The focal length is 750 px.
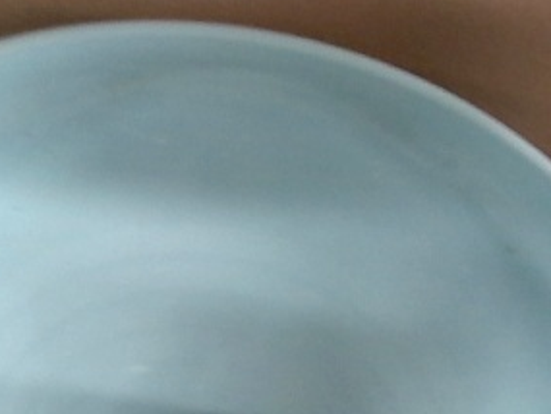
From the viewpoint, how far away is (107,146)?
0.127 meters

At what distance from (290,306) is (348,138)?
33 millimetres

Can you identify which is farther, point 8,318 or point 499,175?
point 8,318

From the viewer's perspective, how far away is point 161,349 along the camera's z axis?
5.52 inches

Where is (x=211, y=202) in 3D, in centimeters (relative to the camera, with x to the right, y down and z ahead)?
(-1.1, -0.1, 13.0)

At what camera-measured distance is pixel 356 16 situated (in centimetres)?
12.2

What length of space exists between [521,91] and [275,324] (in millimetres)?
59

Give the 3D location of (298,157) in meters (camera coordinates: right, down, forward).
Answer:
(0.004, -0.008, 0.126)

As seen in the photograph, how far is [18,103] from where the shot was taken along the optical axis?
122 mm

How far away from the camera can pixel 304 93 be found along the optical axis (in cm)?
12.0

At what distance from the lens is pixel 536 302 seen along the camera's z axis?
130 millimetres

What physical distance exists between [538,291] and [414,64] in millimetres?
44

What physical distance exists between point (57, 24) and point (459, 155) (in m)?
0.068

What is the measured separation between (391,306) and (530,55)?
0.049 metres

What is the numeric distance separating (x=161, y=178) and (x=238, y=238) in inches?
0.67

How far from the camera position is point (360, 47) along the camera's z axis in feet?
0.407

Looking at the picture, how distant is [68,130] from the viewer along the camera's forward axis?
126mm

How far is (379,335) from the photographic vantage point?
138 mm

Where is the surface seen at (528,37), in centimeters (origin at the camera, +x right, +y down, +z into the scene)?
(4.1, -2.7, 12.3)
